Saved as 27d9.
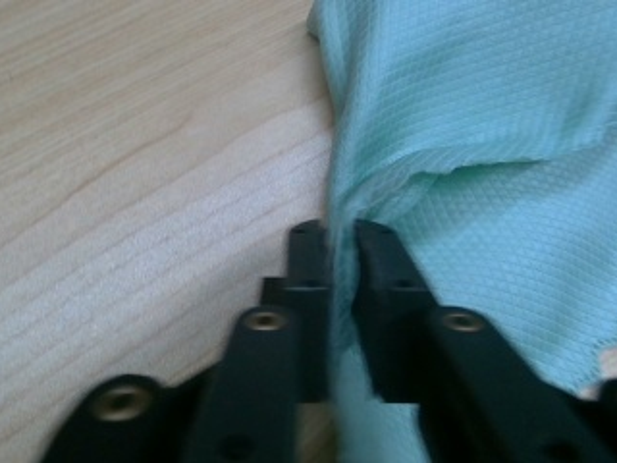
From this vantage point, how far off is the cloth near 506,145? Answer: 12.8 centimeters
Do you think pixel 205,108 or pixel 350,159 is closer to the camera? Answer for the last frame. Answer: pixel 350,159
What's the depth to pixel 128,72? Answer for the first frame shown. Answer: 14.2 centimeters
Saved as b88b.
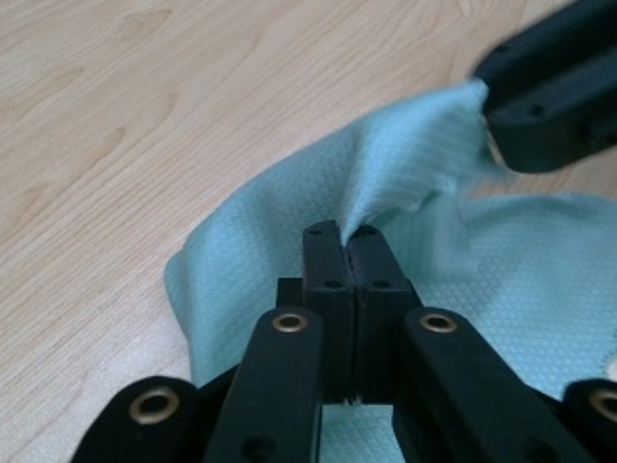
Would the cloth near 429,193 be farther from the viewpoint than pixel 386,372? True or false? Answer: true
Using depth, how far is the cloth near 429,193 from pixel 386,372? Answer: 4.6 centimeters
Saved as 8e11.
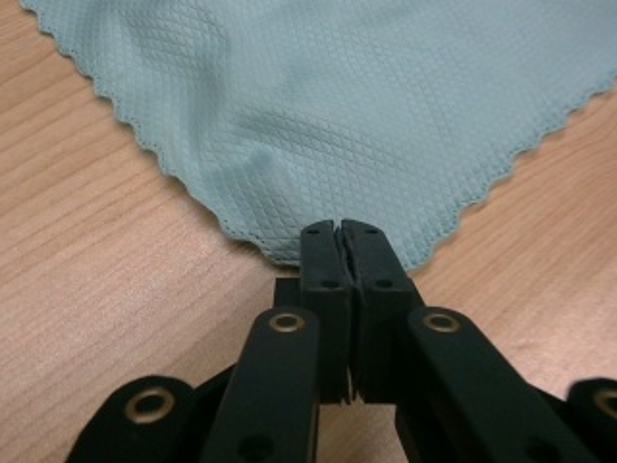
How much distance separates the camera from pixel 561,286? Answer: 11.8 centimeters
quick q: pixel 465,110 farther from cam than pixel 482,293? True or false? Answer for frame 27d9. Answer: true
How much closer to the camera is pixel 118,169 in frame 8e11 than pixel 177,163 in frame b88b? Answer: 7.4 centimeters
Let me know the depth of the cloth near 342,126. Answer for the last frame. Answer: 13.4 centimeters
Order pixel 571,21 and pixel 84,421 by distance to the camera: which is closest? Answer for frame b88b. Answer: pixel 571,21
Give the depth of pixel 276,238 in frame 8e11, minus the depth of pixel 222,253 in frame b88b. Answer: -3.4 centimeters
